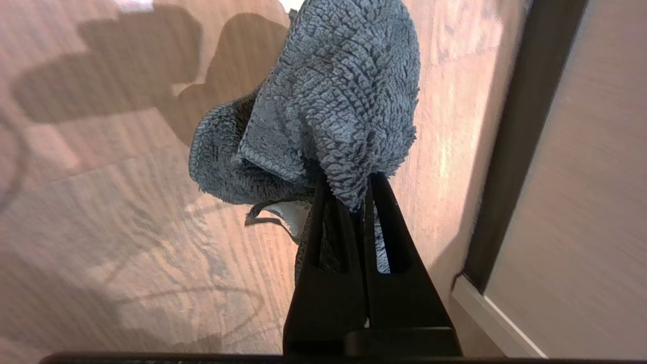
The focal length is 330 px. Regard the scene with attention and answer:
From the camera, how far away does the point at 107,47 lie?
0.684ft

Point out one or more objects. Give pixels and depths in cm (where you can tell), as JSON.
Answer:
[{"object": "cloth", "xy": [328, 101]}, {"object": "floor", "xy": [126, 213], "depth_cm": 27.1}, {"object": "panel", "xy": [581, 177], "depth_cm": 33.6}]

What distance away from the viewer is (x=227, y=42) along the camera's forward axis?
0.781 feet

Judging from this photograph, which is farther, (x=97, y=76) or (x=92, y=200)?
(x=92, y=200)

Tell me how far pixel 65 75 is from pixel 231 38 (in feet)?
0.354

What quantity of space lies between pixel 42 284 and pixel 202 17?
0.844 feet

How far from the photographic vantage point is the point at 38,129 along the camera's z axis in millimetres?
215

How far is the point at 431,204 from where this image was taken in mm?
450

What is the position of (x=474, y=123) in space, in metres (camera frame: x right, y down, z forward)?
(0.184, -0.069, 0.397)

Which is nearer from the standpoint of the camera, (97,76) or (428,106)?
(97,76)

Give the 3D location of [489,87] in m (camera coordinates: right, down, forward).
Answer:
(0.190, -0.106, 0.374)

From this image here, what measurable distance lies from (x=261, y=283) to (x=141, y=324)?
131 mm

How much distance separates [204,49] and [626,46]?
0.339 meters

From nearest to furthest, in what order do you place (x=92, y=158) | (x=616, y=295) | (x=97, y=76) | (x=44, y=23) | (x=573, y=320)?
(x=44, y=23) < (x=97, y=76) < (x=92, y=158) < (x=616, y=295) < (x=573, y=320)

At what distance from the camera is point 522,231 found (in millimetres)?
433

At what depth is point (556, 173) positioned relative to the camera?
14.21 inches

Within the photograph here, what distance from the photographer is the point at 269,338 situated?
456mm

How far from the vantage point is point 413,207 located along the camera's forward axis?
43.8 cm
